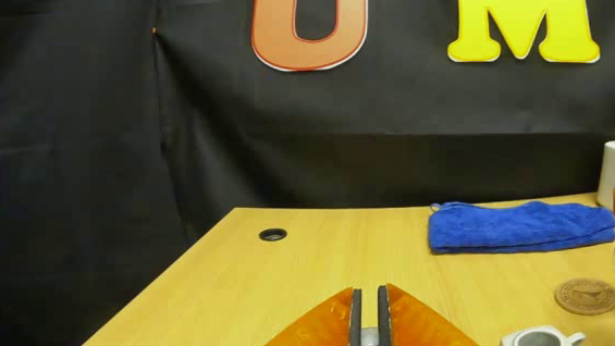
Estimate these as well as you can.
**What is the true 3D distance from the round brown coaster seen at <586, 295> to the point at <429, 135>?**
451 mm

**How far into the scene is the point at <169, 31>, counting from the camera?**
749 mm

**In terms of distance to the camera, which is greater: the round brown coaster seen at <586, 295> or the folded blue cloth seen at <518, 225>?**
the folded blue cloth

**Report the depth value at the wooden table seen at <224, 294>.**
435 mm

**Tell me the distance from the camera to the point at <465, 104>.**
614 mm

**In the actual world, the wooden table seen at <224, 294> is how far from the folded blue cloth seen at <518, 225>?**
471 mm

